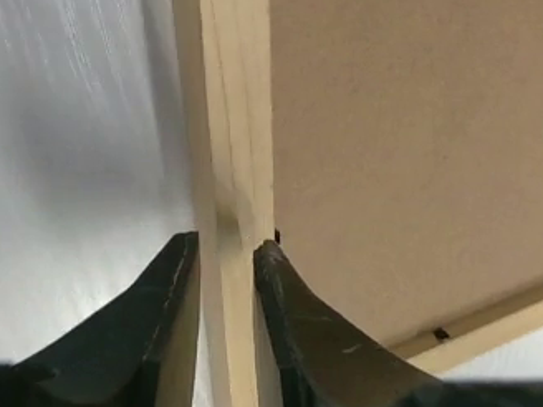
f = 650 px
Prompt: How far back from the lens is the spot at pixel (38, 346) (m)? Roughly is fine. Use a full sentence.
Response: From where the picture was taken, the spot at pixel (38, 346) is about 0.16 m away.

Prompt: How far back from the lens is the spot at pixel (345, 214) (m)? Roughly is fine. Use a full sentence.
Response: From where the picture was taken, the spot at pixel (345, 214) is about 0.18 m away.

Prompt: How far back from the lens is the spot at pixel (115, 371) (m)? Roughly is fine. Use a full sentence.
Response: From where the picture was taken, the spot at pixel (115, 371) is about 0.07 m away.

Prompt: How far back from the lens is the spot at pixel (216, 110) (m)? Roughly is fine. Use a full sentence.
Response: From where the picture was taken, the spot at pixel (216, 110) is about 0.13 m away.

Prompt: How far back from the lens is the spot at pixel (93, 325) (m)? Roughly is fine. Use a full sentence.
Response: From where the picture was taken, the spot at pixel (93, 325) is about 0.09 m away.

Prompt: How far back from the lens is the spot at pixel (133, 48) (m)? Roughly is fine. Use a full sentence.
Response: From where the picture was taken, the spot at pixel (133, 48) is about 0.13 m away.

